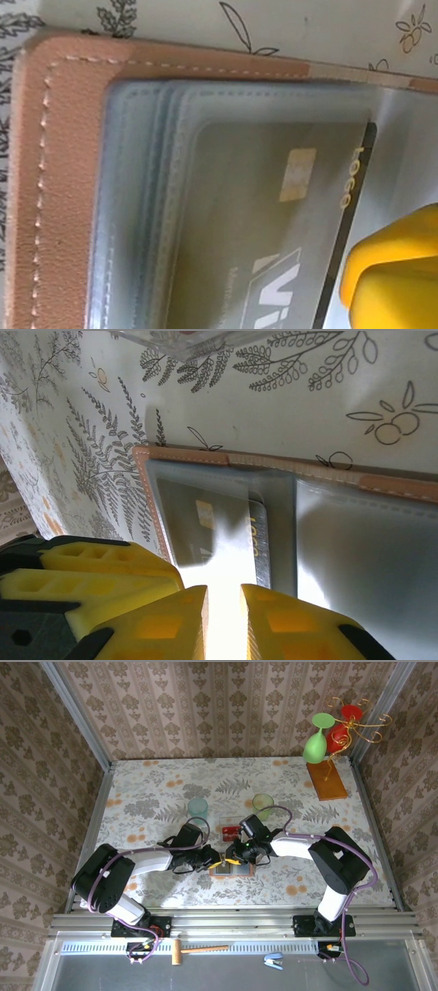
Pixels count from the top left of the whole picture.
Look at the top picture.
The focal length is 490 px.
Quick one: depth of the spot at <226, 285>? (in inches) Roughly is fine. It's about 4 in away.
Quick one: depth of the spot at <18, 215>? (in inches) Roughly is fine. It's about 3 in away.
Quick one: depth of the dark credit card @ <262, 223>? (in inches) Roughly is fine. It's about 4 in away.
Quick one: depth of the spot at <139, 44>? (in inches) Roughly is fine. It's about 3 in away.
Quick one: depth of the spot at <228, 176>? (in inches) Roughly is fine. It's about 4 in away.
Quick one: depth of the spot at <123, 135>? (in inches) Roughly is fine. It's about 3 in away.
